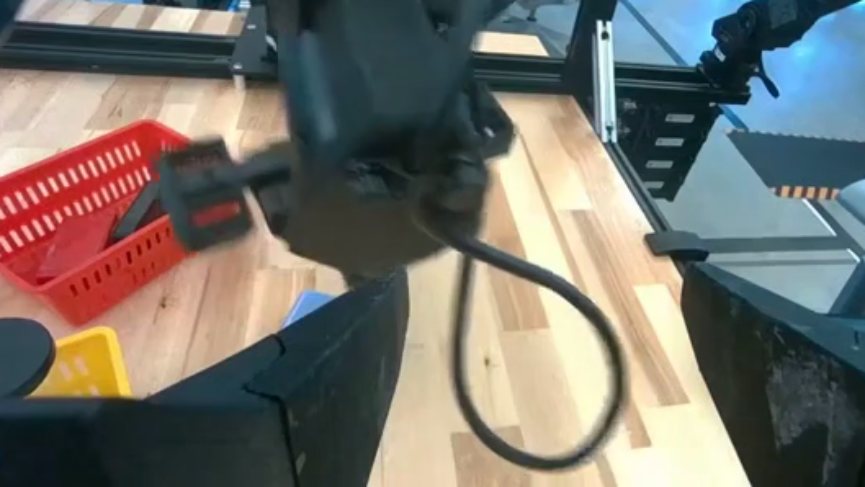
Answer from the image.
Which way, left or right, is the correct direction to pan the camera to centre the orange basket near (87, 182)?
left
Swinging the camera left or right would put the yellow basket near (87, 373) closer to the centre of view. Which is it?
left
